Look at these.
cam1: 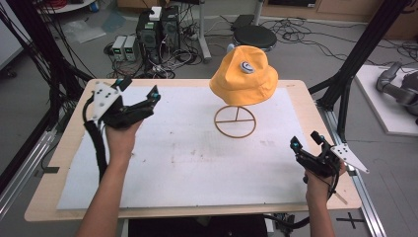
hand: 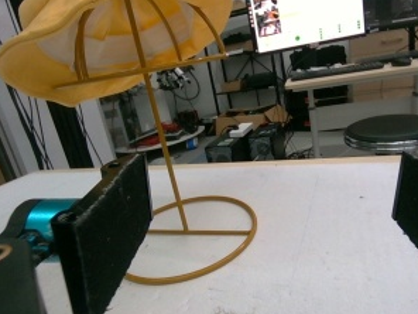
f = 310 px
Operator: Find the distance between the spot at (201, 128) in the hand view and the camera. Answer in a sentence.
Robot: The camera is separated from the spot at (201, 128) in the hand view by 323.8 cm.
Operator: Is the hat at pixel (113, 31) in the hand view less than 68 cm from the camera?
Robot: Yes
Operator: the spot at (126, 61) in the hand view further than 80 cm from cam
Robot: No
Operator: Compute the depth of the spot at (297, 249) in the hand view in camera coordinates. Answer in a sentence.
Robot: The image puts the spot at (297, 249) in the hand view at a depth of 27.4 cm.
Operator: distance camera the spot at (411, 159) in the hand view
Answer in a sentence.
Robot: Looking through the camera, the spot at (411, 159) in the hand view is about 8.6 cm away.
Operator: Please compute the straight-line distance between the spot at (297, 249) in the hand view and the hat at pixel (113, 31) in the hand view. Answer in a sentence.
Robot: In the real scene, the spot at (297, 249) in the hand view and the hat at pixel (113, 31) in the hand view are separated by 26.5 cm, point to point.
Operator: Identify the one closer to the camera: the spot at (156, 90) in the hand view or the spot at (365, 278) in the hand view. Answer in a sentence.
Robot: Of the spot at (156, 90) in the hand view and the spot at (365, 278) in the hand view, the one in front from the camera's view is the spot at (365, 278) in the hand view.
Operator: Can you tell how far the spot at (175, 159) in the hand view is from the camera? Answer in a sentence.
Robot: The spot at (175, 159) in the hand view lies at roughly 290.2 cm from the camera.
